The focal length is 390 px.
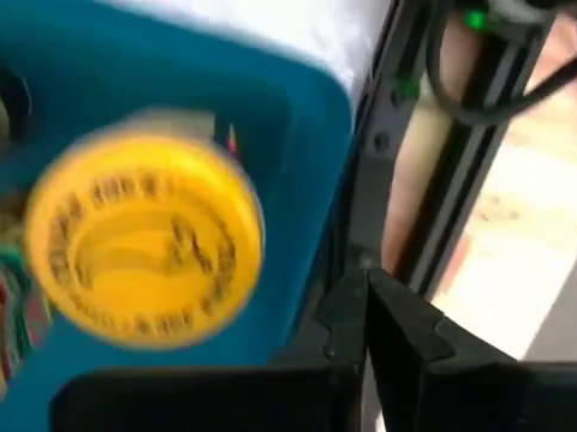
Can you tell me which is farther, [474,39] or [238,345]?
[238,345]

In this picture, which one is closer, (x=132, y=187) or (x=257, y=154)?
(x=132, y=187)

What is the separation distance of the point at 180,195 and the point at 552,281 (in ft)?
0.955

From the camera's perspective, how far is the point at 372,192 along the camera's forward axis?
183mm

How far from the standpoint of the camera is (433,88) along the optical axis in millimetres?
181

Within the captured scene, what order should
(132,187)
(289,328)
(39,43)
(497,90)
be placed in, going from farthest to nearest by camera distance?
(289,328) > (497,90) > (39,43) > (132,187)

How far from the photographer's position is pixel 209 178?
0.086 meters

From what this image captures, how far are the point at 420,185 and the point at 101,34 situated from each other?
0.172 m

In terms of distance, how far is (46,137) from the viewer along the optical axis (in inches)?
7.20

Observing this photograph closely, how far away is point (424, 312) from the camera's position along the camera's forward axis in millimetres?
73

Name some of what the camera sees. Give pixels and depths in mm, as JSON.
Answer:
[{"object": "yellow lid", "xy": [146, 245], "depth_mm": 89}]

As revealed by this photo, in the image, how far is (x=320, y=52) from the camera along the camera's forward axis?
0.616 ft

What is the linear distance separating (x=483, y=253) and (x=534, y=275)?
0.174 feet

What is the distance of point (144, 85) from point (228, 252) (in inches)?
4.75

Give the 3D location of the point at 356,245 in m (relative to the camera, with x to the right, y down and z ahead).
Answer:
(0.032, 0.014, 0.177)

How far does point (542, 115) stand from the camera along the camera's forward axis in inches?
8.58

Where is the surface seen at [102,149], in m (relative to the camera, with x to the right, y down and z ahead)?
(-0.037, -0.013, 0.082)

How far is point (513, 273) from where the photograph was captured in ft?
0.848
